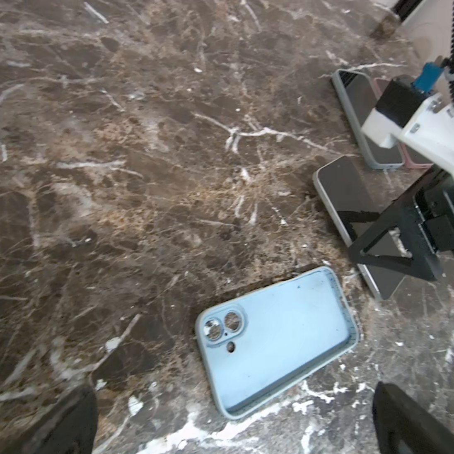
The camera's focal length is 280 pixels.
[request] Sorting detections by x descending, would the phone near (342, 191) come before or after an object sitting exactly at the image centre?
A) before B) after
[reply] A) before
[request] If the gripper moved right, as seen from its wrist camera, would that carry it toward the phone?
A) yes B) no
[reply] A) yes
